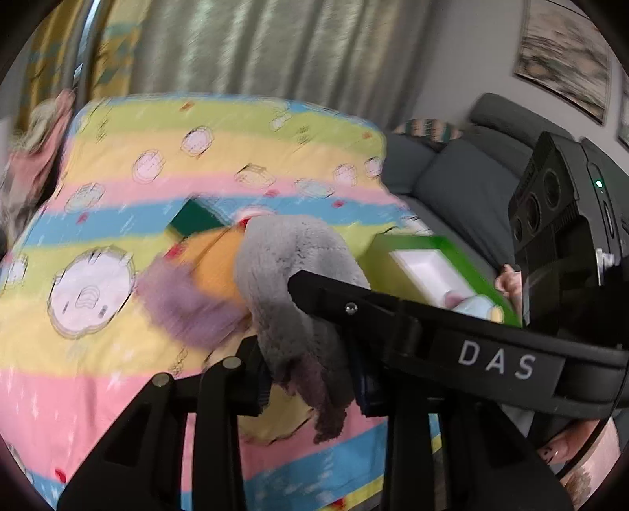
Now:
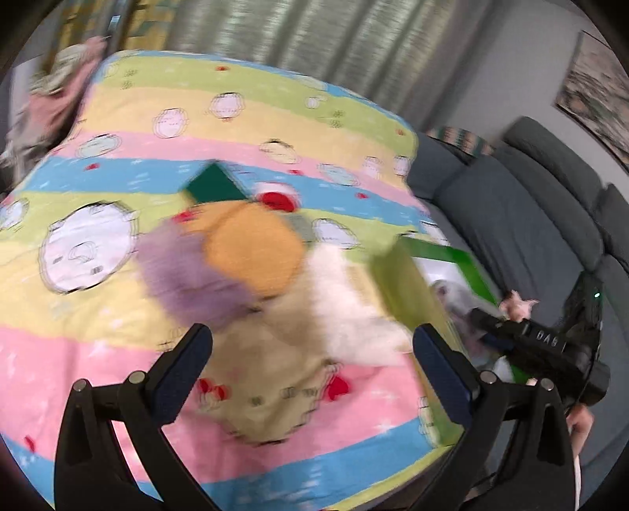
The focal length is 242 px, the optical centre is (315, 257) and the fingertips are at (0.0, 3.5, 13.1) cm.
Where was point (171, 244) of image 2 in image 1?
[165, 278]
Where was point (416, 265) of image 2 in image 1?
[395, 259]
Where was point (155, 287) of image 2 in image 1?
[157, 317]
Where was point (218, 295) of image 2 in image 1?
[212, 314]
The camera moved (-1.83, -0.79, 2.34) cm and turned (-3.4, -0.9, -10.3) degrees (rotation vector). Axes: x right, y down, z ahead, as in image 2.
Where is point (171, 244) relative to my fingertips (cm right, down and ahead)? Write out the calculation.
In image 1: (165, 278)
Lens distortion: too large to triangulate
Depth by eye ≈ 15.9 cm
Right of the camera ≈ -10.9 cm
Down from the camera ≈ -1.0 cm
Offset = (right, down, depth) - fingertips = (-10.9, -1.0, 15.9) - (0.0, 3.5, 13.1) = (-10.9, -4.5, 2.8) cm
Between the fingers? no
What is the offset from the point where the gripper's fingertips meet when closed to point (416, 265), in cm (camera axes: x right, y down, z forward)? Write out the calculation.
In image 1: (395, 259)
Lens distortion: too large to triangulate
Depth by eye ≈ 26.8 cm
Right of the camera ≈ 12.0 cm
Down from the camera ≈ 1.0 cm
Offset = (right, down, depth) - fingertips = (12.0, 1.0, 26.8) - (0.0, 3.5, 13.1) = (12.0, -2.5, 13.7) cm
Between the fingers? no
